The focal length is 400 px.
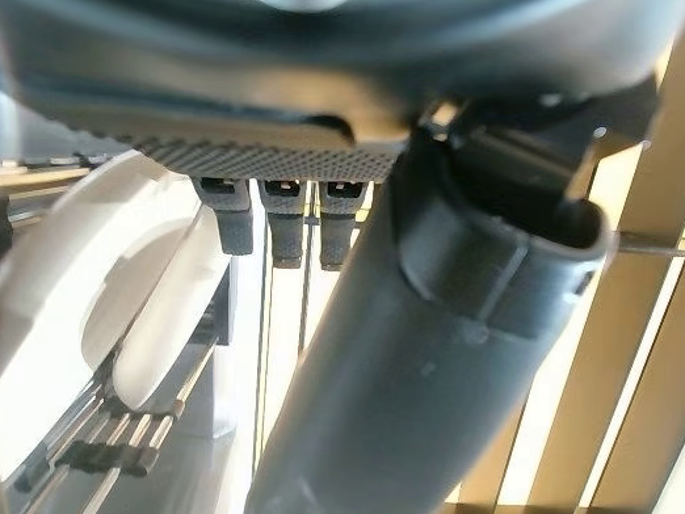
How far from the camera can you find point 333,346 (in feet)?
0.20

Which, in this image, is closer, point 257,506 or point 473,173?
point 473,173

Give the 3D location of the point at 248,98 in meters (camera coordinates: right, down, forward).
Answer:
(-0.013, -0.021, 0.056)

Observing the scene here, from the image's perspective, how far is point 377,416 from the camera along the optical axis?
6.0 centimetres

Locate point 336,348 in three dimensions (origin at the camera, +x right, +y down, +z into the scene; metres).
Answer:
(-0.001, 0.015, 0.062)

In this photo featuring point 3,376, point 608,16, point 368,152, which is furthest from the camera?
point 3,376

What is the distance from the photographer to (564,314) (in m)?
0.06

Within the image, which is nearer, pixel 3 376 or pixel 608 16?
pixel 608 16

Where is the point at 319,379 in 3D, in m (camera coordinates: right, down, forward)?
(-0.004, 0.020, 0.064)

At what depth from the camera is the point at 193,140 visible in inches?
2.70

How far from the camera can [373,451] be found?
0.202 feet

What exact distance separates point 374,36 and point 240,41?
0.01m

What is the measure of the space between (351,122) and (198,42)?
0.02m

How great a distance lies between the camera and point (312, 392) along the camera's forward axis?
2.56 inches

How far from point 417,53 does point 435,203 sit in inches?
0.69

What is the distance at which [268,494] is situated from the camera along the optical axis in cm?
7.7

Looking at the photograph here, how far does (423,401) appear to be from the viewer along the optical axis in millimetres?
58

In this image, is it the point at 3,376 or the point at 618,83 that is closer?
the point at 618,83

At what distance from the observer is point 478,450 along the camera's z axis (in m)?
0.06

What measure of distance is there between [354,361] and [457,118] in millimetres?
37

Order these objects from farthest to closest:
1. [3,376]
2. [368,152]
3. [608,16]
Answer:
[3,376] → [368,152] → [608,16]

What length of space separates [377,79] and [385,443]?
53mm

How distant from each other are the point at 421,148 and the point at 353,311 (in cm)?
2.5
